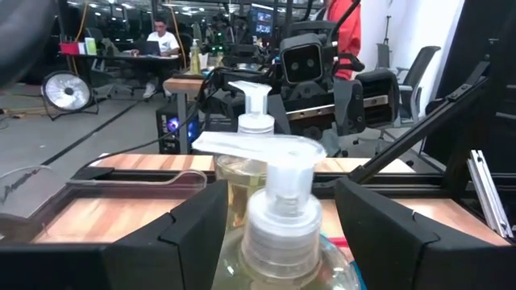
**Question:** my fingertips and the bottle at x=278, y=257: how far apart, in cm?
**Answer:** 3.0

